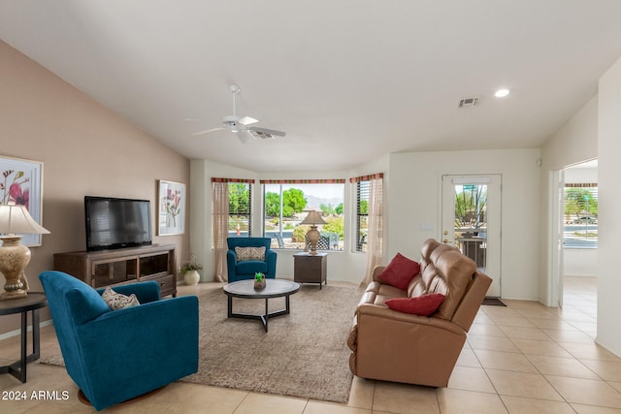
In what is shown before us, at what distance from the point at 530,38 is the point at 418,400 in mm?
2952

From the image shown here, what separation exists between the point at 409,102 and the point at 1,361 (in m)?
4.71

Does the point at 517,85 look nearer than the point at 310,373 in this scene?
No

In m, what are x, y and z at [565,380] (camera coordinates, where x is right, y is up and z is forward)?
(2.00, -1.36, 2.74)

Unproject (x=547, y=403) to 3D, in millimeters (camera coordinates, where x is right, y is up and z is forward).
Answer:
(1626, -1350, 2391)

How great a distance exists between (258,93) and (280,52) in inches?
31.0

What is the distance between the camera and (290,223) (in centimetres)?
729

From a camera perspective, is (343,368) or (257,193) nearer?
(343,368)

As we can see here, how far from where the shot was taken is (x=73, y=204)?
4316 millimetres

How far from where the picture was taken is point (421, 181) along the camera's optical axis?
5617 mm

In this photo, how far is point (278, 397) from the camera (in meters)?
2.47

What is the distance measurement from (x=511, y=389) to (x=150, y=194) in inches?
211

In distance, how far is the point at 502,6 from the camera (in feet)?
8.25

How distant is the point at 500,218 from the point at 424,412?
396 cm

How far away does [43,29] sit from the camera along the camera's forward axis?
3.23 meters

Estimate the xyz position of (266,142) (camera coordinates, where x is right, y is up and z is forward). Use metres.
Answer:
(-0.70, 1.03, 5.53)

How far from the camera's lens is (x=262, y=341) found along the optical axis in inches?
136

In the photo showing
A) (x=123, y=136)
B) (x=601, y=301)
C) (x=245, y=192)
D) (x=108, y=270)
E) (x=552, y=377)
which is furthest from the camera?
(x=245, y=192)

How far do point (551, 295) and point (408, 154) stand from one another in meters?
2.86

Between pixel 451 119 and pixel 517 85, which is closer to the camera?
pixel 517 85

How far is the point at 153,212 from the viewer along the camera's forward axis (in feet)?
19.0

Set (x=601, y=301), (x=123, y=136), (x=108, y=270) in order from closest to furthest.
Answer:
(x=601, y=301) → (x=108, y=270) → (x=123, y=136)

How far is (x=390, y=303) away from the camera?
261cm
